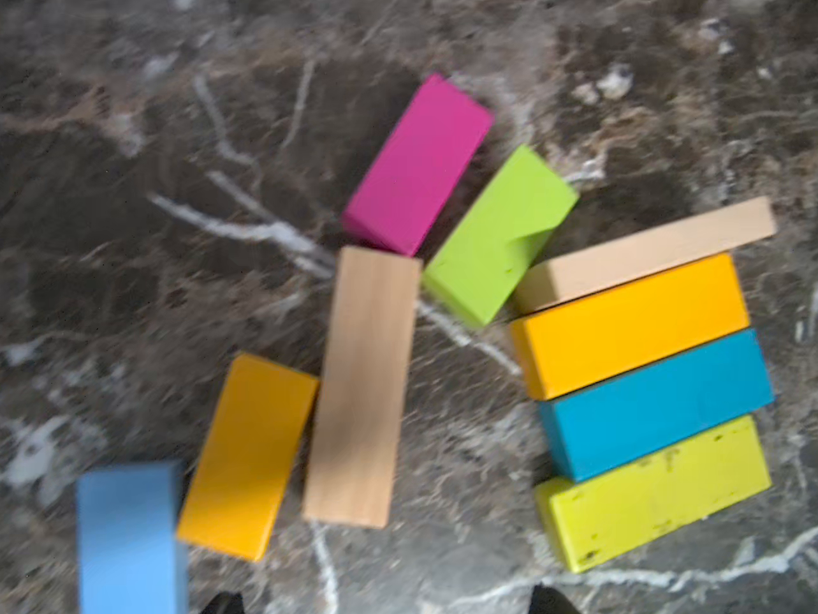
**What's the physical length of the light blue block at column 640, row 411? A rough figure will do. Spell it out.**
nine centimetres

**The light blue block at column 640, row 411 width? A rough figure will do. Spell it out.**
three centimetres

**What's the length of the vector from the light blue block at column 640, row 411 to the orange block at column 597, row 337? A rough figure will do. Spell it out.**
three centimetres

